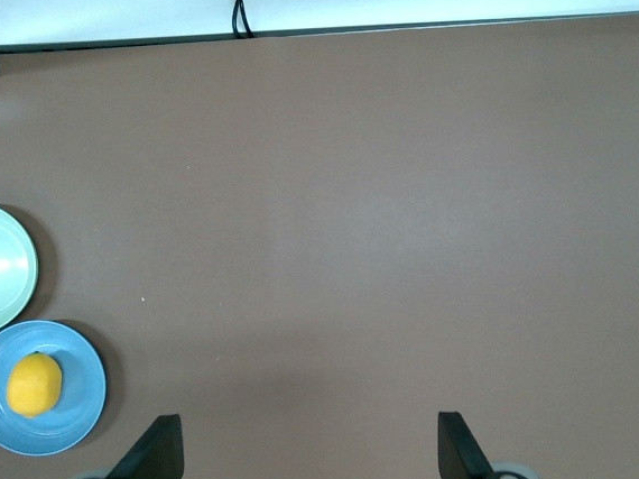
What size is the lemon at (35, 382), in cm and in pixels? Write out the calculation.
Real size ≈ 8.6 cm
Opposite edges: (27, 416), (42, 354)
Size in pixels = √((42 − 27)² + (416 − 354)²) = 64 px
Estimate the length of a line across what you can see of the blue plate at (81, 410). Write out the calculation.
Real size ≈ 19.7 cm
Opposite edges: (42, 321), (42, 456)
Size in pixels = 456 − 321 = 135 px
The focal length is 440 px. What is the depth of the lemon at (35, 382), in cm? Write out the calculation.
Depth = focal length × real size ÷ size in pixels = 440 × 8.6 ÷ 64 = 59.1 cm
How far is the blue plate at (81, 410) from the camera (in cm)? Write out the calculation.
Depth = focal length × real size ÷ size in pixels = 440 × 19.7 ÷ 135 = 64.2 cm
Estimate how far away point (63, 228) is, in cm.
65.6
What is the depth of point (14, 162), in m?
0.66
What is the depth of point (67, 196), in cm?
65.7
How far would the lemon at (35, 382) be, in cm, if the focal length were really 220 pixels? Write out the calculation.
Depth = focal length × real size ÷ size in pixels = 220 × 8.6 ÷ 64 = 29.6 cm
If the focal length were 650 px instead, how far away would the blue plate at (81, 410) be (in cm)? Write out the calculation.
Depth = focal length × real size ÷ size in pixels = 650 × 19.7 ÷ 135 = 94.9 cm
